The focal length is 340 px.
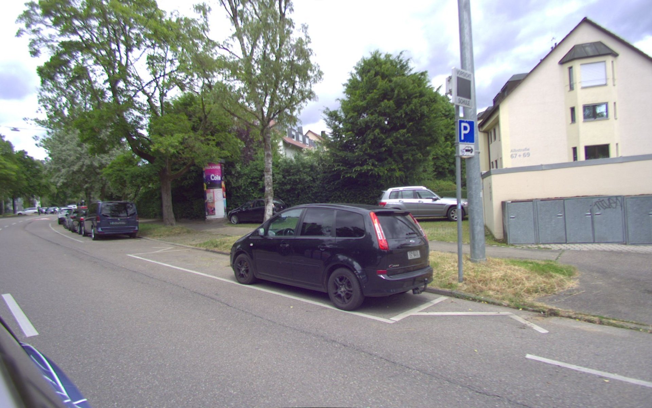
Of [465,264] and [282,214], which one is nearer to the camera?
[282,214]

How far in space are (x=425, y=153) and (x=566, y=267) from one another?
1707cm

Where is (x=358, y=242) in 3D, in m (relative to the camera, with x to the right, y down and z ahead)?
(0.54, 0.55, 4.87)

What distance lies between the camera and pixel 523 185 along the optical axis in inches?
408

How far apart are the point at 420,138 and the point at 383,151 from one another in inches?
119

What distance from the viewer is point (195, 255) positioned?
11.8 metres

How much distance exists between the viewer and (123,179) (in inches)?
957

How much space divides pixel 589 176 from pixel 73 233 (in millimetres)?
27335

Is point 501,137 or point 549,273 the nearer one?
point 549,273

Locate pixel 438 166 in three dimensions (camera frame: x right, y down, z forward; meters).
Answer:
(17.40, -5.22, 49.99)

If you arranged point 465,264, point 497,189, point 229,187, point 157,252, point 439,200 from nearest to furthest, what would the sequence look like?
point 465,264 → point 497,189 → point 157,252 → point 439,200 → point 229,187

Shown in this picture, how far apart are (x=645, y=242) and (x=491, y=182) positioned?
13.0 ft

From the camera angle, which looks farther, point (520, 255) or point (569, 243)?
point (569, 243)

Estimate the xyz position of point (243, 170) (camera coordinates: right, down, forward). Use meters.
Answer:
(-5.92, -2.45, 26.08)

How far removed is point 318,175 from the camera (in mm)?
24949

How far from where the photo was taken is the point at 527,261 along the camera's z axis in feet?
23.3

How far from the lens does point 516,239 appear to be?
968 centimetres

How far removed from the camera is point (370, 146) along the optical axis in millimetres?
22388

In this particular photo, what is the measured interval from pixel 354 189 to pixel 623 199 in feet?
53.9

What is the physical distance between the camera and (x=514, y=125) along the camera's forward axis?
80.6 feet

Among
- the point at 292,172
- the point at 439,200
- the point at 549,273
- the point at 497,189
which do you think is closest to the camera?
the point at 549,273

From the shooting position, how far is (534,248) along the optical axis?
9.17 m

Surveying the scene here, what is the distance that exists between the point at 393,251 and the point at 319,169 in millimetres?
20284
